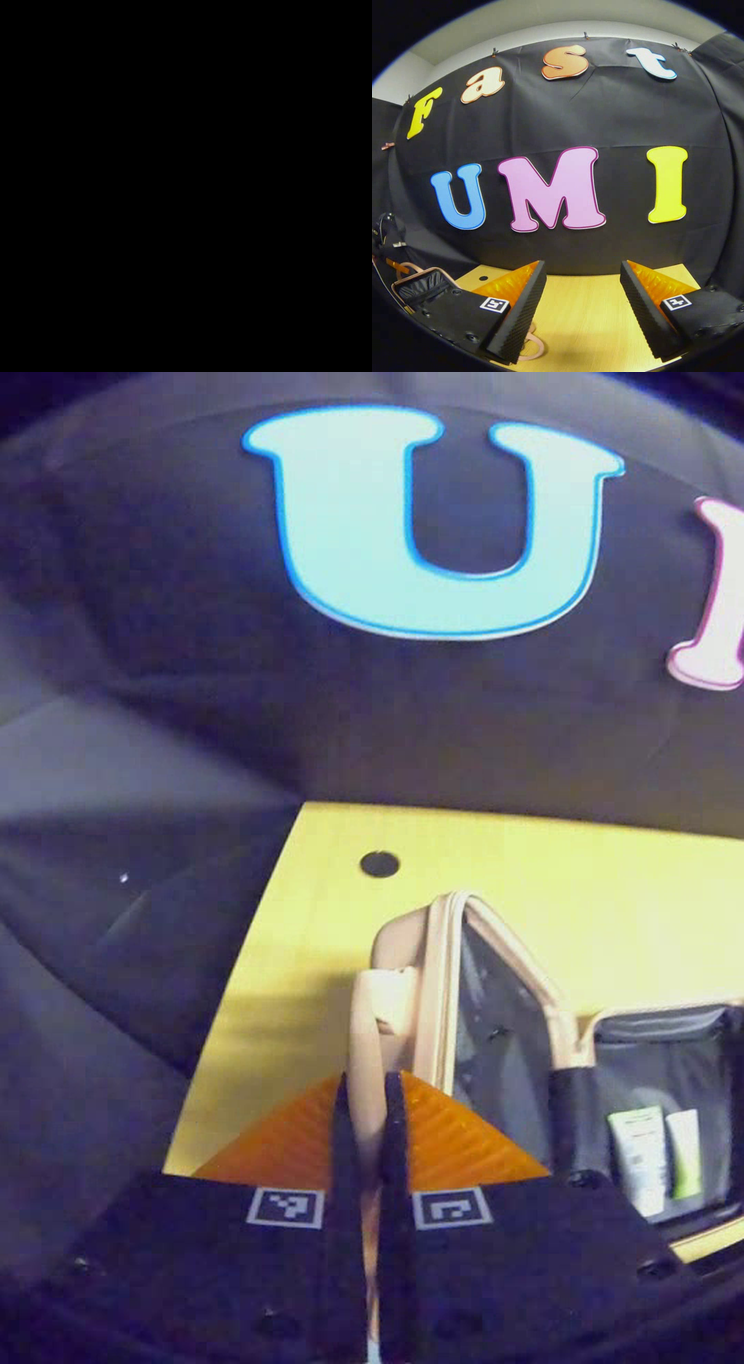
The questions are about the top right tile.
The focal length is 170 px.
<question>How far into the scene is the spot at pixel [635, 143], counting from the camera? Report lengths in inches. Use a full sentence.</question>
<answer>The spot at pixel [635, 143] has a depth from the camera of 19.0 in.</answer>
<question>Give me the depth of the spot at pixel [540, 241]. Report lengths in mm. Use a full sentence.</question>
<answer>Measured from the camera, the spot at pixel [540, 241] is 608 mm away.</answer>
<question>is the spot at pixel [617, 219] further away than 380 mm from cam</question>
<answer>yes</answer>
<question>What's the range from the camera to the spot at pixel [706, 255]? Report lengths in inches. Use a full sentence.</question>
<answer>The range from the camera to the spot at pixel [706, 255] is 19.0 in.</answer>
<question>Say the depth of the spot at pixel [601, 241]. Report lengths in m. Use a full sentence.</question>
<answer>Measured from the camera, the spot at pixel [601, 241] is 0.562 m away.</answer>
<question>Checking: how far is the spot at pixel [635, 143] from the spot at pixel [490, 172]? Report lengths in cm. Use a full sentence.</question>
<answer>The distance separating the spot at pixel [635, 143] and the spot at pixel [490, 172] is roughly 52.8 cm.</answer>
